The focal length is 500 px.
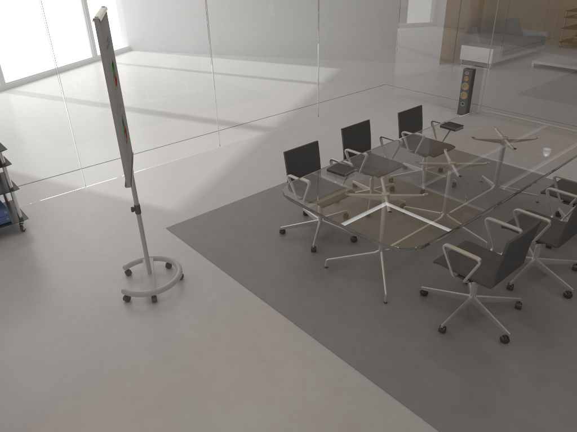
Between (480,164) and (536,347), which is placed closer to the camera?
(536,347)

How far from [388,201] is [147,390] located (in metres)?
2.11

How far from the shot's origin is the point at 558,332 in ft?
11.5

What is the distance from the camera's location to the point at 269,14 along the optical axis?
21.8ft

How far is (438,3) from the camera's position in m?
7.74

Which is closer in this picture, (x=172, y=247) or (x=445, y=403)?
(x=445, y=403)

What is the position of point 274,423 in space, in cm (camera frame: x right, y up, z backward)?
(-8, -120, -289)

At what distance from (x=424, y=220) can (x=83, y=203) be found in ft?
12.2

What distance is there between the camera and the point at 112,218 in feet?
16.8

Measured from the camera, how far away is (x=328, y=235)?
4.72m

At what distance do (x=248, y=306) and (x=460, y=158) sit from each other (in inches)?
89.5

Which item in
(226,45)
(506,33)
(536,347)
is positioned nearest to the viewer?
(536,347)

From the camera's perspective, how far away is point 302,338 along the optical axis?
351cm

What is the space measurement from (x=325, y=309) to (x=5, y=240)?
10.5ft

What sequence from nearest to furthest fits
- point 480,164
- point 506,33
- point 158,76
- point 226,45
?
point 480,164, point 158,76, point 226,45, point 506,33

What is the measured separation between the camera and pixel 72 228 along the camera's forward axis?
195 inches

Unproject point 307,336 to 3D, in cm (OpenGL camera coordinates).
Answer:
(14, -85, -352)

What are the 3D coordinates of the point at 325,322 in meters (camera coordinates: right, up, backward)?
(0.27, -0.78, -3.65)

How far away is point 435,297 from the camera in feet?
12.7

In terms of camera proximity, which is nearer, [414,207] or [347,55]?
[414,207]

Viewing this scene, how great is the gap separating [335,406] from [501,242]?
8.04 ft

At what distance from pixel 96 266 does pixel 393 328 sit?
258cm

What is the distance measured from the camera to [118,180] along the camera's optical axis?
597 cm
